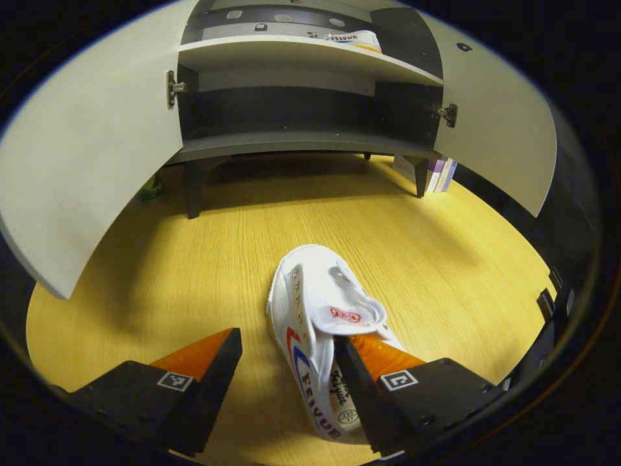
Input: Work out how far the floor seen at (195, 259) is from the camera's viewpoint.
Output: about 23.0 centimeters
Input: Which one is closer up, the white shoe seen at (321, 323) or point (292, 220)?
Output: the white shoe seen at (321, 323)
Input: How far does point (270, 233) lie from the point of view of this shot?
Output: about 28.5 centimeters
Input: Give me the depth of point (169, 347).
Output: about 13.5 centimeters
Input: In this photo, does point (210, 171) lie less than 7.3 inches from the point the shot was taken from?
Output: no
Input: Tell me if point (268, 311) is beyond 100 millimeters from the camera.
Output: yes
